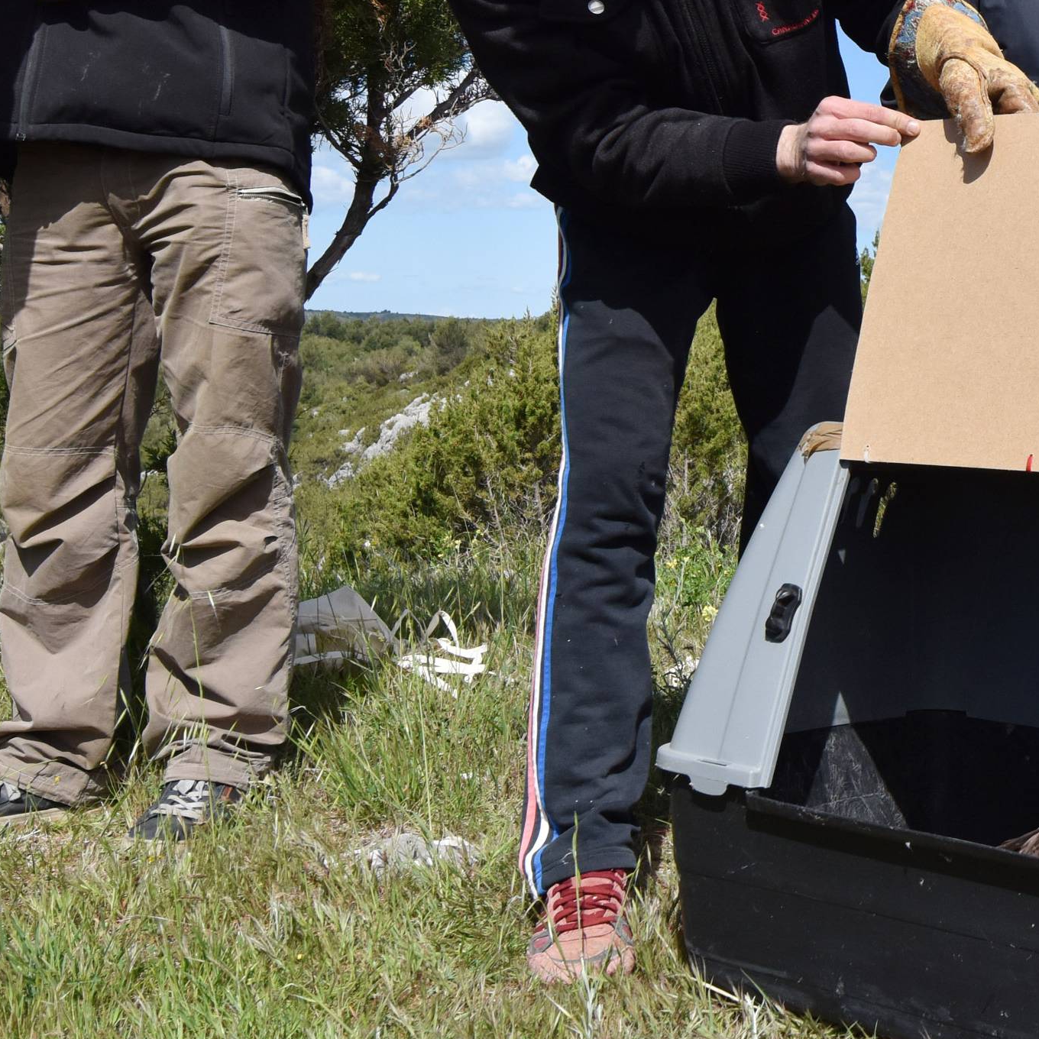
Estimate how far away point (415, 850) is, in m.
2.471
